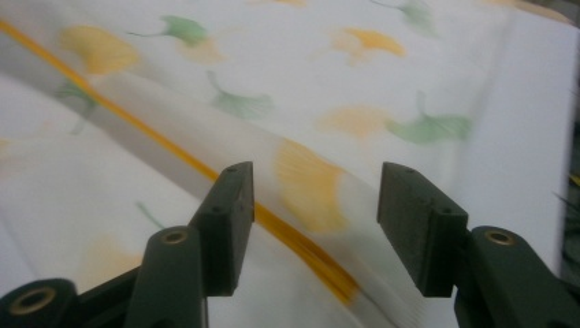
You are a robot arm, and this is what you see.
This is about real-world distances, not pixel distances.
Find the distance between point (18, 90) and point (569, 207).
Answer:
I get 364 millimetres.
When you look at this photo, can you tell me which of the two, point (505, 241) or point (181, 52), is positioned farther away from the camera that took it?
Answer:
Point (181, 52) is deeper.
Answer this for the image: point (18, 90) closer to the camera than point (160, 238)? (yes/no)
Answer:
No.
